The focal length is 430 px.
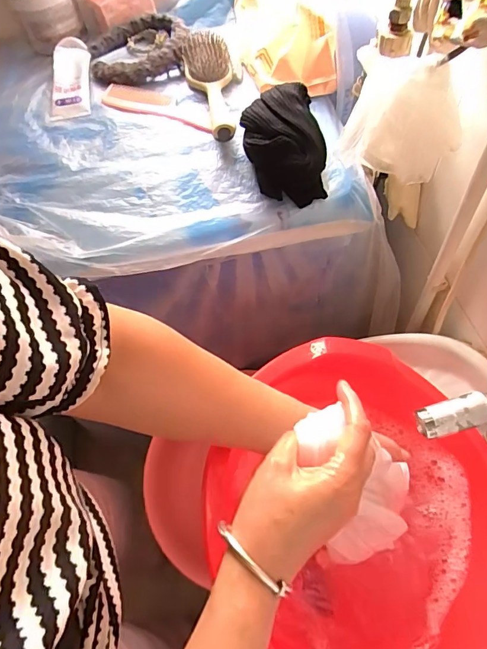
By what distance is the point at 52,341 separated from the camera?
0.25 metres

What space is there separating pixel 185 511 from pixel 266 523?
60.3 centimetres

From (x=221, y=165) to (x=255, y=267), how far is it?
0.14 metres

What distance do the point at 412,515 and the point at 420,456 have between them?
71mm

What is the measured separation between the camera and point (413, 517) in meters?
0.53

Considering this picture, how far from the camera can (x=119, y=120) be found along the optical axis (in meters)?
0.60

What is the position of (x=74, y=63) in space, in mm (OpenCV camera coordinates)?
(-256, -398, 640)

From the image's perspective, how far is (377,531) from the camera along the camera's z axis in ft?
1.43

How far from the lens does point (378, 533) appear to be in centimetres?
43.8

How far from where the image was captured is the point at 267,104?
0.53 metres

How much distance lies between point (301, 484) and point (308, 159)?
367 mm

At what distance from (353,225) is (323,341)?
18.2 cm

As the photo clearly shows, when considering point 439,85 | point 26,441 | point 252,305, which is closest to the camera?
point 26,441

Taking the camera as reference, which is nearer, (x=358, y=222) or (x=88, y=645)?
(x=88, y=645)

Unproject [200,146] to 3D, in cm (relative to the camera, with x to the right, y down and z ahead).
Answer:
(-5.9, -24.8, 58.1)

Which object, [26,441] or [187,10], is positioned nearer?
[26,441]

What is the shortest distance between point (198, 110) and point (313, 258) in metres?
0.27

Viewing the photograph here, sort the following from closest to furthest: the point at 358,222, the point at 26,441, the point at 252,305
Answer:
the point at 26,441, the point at 358,222, the point at 252,305

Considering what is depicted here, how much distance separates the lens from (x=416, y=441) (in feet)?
1.82

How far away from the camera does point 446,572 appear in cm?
50.0

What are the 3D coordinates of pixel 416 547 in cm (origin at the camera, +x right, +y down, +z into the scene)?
(20.3, 25.9, 50.7)

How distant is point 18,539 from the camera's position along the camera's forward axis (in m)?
0.20

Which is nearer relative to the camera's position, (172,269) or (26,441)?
(26,441)
